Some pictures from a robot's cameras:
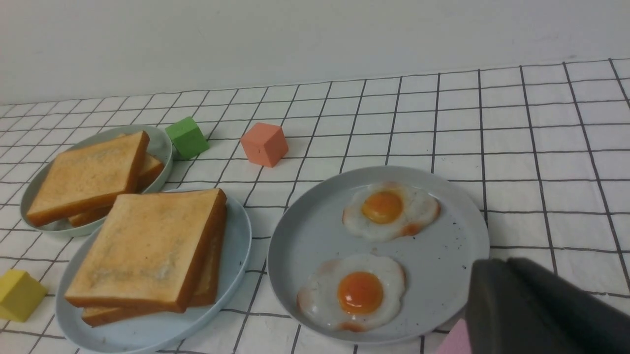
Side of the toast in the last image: left.
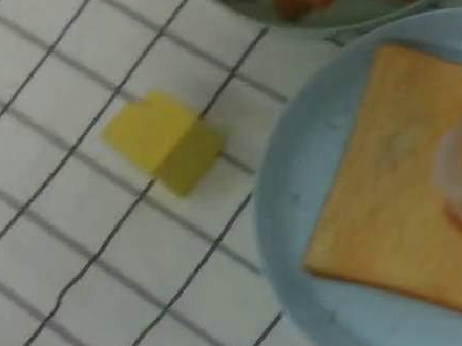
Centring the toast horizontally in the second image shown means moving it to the left.
